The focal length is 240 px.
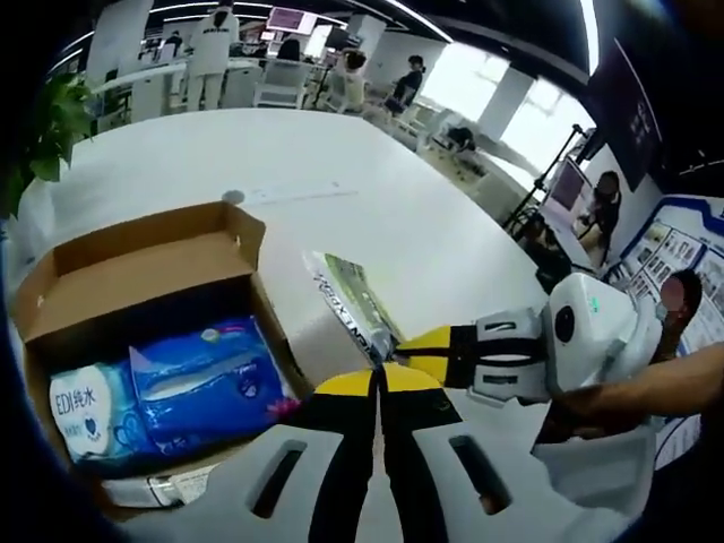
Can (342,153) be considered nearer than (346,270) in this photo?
No

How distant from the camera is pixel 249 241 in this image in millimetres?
191

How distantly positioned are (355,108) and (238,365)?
3.061 metres

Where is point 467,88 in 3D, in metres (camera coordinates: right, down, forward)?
(2.045, -3.716, 3.842)

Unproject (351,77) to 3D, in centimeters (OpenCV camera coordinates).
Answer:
(-24.1, -213.0, 215.7)

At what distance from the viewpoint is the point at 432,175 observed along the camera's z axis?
740 mm

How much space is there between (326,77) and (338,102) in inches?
32.99

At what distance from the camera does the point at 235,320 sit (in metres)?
0.174

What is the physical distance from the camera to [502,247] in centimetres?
58.7

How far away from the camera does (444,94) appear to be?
4.200 m

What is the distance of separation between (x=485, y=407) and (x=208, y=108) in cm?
299.4

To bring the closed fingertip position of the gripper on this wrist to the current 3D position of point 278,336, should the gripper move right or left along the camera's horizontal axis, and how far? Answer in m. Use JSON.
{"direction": "left", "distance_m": 0.061}

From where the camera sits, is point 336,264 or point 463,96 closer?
point 336,264

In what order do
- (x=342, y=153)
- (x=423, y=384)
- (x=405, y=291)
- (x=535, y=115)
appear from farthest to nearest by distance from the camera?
(x=535, y=115) → (x=342, y=153) → (x=405, y=291) → (x=423, y=384)

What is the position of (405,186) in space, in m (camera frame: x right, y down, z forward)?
(0.086, -0.197, 0.595)

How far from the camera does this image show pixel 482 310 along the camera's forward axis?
1.249ft

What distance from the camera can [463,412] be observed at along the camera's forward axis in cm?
24.0

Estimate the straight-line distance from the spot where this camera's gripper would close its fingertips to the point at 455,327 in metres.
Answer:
0.091

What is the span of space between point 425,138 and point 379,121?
97.1cm

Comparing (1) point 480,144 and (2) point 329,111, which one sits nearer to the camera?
(2) point 329,111

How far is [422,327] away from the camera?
0.311 metres

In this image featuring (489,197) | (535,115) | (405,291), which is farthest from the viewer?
(535,115)

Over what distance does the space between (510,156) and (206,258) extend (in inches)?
197.29

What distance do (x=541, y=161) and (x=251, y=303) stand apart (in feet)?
16.521

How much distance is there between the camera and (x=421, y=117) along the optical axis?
380.4 centimetres

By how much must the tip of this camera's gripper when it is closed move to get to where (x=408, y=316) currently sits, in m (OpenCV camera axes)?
(0.052, 0.022, 0.192)

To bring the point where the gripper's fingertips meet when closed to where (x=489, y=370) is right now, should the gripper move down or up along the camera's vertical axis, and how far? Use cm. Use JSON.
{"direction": "down", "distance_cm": 2.8}
